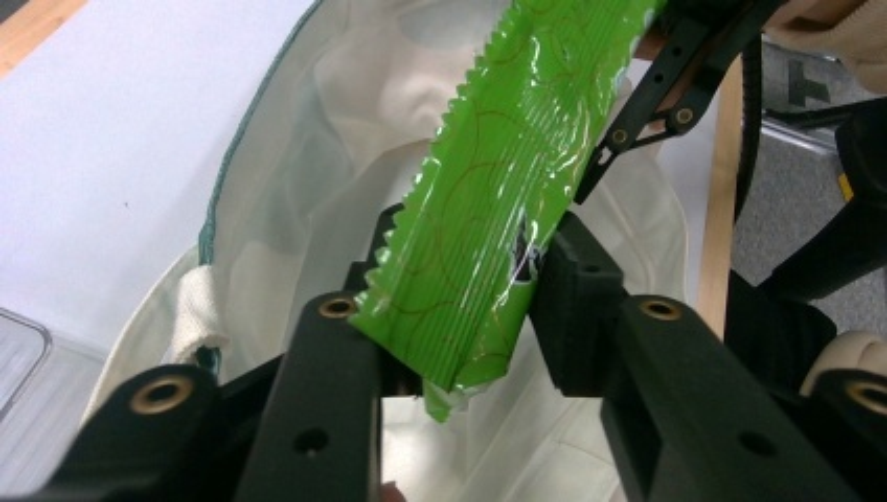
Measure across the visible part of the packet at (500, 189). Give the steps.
Actual size ≈ 2.9 cm
Opposite edges: (425, 157), (562, 216)
Size in pixels = √((562 - 425)² + (216 - 157)²) = 149 px
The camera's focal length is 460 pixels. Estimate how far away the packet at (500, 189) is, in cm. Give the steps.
Distance = focal length · actual size / size in pixels = 460 · 2.9 / 149 = 9.0 cm
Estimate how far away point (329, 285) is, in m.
0.281
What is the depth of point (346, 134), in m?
0.279
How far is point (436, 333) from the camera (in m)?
0.080
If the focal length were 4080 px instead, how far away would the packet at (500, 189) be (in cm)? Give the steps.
Distance = focal length · actual size / size in pixels = 4080 · 2.9 / 149 = 79.4 cm
